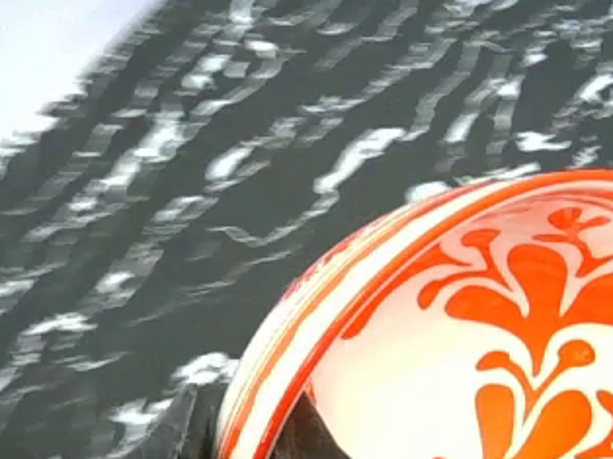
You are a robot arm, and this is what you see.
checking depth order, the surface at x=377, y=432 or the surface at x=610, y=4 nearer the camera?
the surface at x=377, y=432

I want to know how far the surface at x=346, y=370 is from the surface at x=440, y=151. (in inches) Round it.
10 in

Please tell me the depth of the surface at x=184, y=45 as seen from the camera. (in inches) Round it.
20 in

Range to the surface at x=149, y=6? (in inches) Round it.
22 in

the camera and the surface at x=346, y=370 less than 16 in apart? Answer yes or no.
yes

